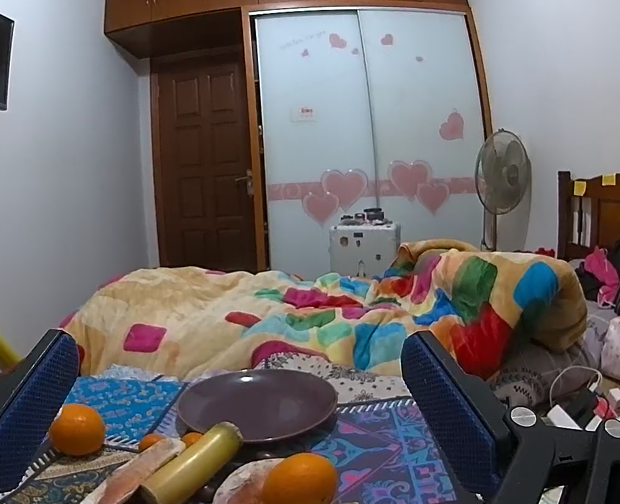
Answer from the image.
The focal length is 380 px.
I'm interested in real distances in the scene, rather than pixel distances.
[INFO] d(pixel x=479, y=405, pixel x=80, y=12): 8.8 feet
[INFO] camera-to-pixel x=83, y=264 distance: 6.4 feet
[INFO] pixel x=187, y=102 to pixel x=235, y=21 depth separation: 1.7 feet
[INFO] pixel x=37, y=140 range from camera: 4.9 feet
[INFO] lens-to-pixel x=80, y=12 distance: 5.7 feet
[INFO] distance pixel x=235, y=21 to pixel x=83, y=264: 6.2 feet
